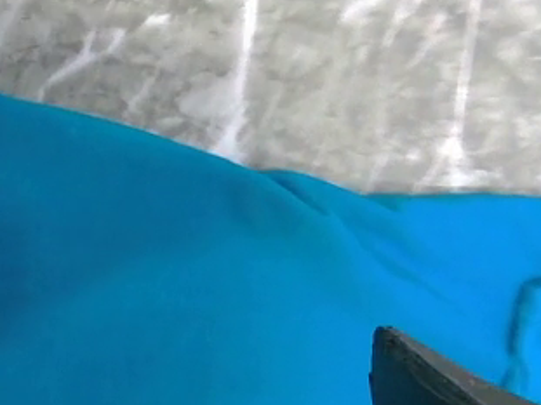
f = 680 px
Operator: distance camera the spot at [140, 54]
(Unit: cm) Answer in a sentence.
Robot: Along the camera's viewing axis, the spot at [140, 54] is 20.4 cm out.
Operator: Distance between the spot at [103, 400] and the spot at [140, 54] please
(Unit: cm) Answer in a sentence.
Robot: Taking depth into account, the spot at [103, 400] and the spot at [140, 54] are 11.1 cm apart.
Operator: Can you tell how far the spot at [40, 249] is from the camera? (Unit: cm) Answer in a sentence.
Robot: The depth of the spot at [40, 249] is 19.0 cm.
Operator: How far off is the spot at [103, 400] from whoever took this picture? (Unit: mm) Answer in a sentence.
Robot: The camera sees the spot at [103, 400] at a depth of 215 mm.
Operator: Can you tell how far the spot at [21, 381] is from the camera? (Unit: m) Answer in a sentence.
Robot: The spot at [21, 381] is at a depth of 0.196 m.
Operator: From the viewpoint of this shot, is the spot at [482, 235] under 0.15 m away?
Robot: No.
